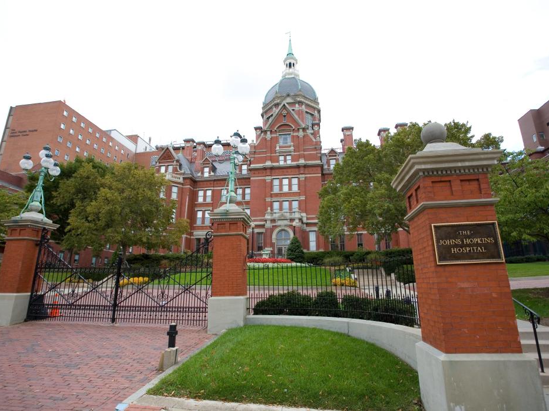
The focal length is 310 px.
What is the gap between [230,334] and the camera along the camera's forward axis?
8.01 m

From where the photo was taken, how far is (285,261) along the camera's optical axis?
98.0 feet

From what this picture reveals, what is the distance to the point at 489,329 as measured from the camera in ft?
13.0

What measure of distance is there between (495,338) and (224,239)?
724 cm

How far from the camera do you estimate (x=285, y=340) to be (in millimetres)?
6986

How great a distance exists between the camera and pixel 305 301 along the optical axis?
30.4 ft

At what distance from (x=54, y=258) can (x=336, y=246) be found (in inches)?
1295

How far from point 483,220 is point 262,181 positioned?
38.7 metres

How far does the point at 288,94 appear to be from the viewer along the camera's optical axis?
5135cm

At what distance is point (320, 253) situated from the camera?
35.3m

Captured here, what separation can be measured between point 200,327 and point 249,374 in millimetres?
5398

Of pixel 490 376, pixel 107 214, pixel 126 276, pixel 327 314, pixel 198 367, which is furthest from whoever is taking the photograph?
pixel 107 214

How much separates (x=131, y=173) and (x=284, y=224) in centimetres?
1805

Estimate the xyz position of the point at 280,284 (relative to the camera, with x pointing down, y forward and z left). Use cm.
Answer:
(428, 1676, -34)

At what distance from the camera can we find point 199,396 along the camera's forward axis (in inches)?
184

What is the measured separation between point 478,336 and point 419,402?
1396 mm

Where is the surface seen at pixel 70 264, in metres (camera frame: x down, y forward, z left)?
(7.72, 40.82, 26.65)

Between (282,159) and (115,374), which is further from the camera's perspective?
(282,159)

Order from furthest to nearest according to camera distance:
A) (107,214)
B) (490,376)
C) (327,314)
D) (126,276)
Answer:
1. (107,214)
2. (126,276)
3. (327,314)
4. (490,376)

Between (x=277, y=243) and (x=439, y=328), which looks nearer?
(x=439, y=328)

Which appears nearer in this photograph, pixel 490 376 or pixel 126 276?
pixel 490 376

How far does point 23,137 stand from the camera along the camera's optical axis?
54776 mm

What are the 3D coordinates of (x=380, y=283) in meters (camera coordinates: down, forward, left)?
(4.65, 18.27, -6.28)
